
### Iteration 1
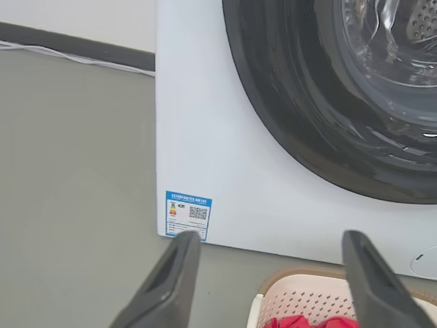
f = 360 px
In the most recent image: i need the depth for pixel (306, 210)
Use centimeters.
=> 51.8

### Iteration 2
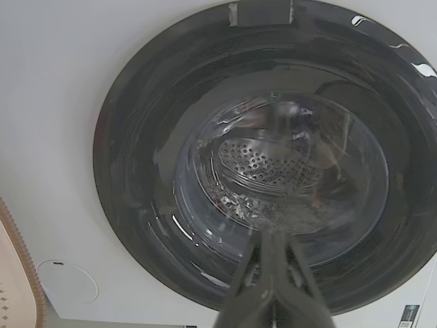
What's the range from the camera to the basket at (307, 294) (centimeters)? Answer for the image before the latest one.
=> 48.0
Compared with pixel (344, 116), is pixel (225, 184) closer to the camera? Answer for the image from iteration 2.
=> no
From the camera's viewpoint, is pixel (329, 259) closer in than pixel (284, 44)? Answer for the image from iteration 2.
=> no
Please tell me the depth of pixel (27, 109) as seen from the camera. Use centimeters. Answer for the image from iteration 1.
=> 82.8
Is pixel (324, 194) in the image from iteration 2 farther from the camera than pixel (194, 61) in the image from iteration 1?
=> yes
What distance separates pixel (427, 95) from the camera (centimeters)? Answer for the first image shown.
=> 39.6
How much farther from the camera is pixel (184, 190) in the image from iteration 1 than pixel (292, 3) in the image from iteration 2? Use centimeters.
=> 16.6
